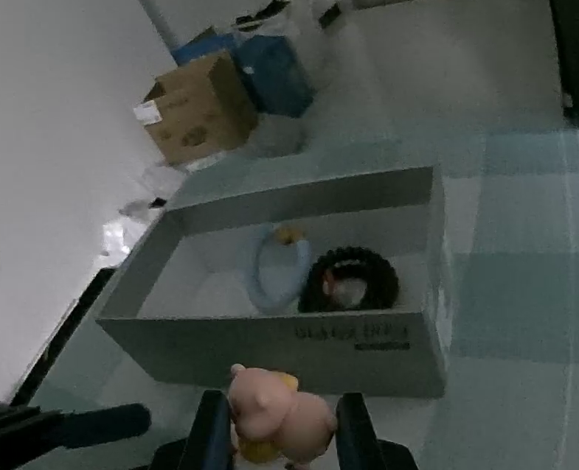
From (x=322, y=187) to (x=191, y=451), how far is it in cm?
18.6

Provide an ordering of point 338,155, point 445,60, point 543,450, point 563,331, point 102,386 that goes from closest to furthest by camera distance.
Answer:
point 543,450, point 563,331, point 102,386, point 338,155, point 445,60

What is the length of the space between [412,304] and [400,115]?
1.148 metres

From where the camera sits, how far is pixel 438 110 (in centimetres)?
121.8

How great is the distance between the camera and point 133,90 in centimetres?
124.5

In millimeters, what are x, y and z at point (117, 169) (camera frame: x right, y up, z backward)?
(-480, 192, -1210)

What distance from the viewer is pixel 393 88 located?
1.426 m

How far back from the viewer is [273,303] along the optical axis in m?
0.270

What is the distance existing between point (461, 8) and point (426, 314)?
219.1 cm

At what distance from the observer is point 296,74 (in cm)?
147.5

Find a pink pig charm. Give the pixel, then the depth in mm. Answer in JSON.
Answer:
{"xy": [280, 415], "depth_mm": 114}

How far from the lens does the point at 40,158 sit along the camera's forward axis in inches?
39.74

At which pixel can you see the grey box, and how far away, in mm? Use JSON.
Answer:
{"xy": [293, 340], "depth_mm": 189}

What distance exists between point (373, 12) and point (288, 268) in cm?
238.5

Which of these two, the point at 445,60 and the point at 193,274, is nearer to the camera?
the point at 193,274

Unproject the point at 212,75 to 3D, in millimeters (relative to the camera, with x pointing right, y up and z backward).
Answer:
(-196, 419, -1125)

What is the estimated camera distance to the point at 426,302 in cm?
15.9

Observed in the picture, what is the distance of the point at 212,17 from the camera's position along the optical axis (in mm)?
1555

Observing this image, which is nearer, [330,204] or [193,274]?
[330,204]
